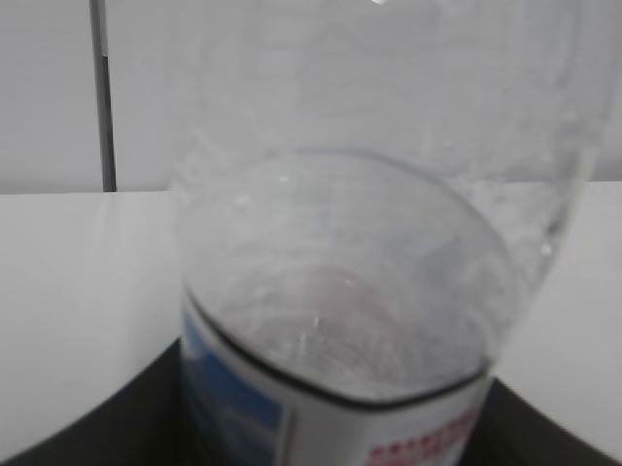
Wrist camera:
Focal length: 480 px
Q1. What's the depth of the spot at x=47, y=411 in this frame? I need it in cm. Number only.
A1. 17.9

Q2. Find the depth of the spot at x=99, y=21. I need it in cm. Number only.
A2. 27.7

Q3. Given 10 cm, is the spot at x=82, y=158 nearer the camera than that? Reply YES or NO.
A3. NO

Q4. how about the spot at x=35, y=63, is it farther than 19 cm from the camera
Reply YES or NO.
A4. YES

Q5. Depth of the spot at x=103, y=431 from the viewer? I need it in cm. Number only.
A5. 7.2

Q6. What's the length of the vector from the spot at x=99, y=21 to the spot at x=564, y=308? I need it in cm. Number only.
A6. 33.5

